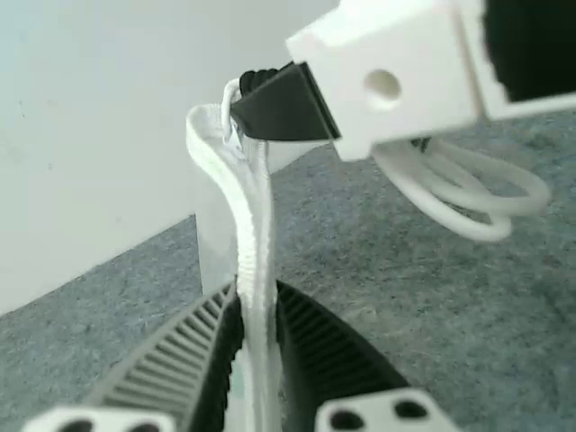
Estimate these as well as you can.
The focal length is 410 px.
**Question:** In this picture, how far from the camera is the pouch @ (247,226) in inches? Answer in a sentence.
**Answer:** The pouch @ (247,226) sits about 4.9 inches away.

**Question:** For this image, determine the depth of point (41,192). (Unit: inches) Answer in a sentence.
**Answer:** It's about 17.6 inches away.

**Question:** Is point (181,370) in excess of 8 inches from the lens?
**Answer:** no

